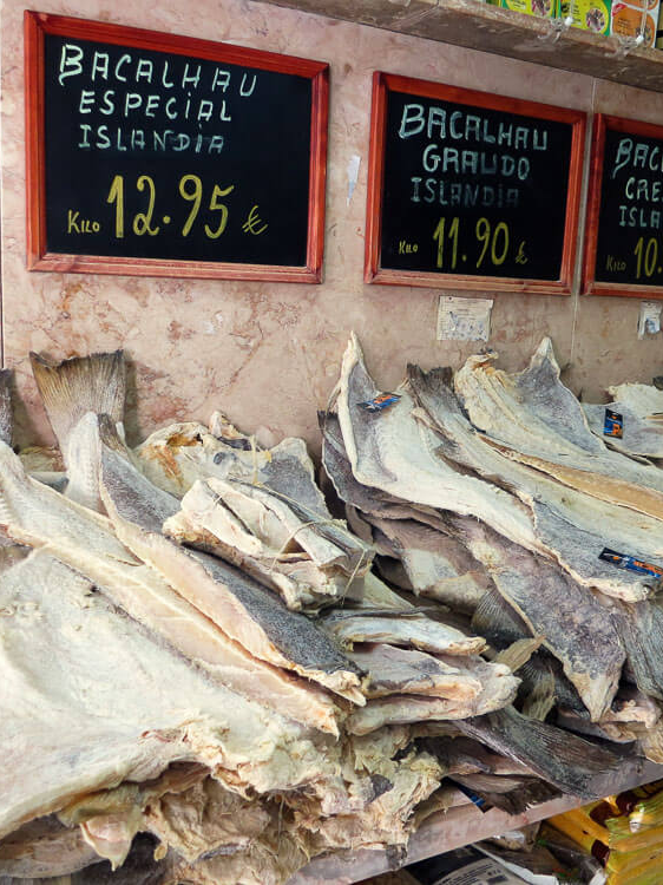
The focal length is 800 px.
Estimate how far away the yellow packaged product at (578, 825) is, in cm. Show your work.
Edges: (546, 823), (606, 823)
Physical size ≈ 11.6 cm
Size in the image = 606 − 546 = 60 px
Depth = focal length × physical size / size in the image = 800 × 11.6 / 60 = 154.7 cm
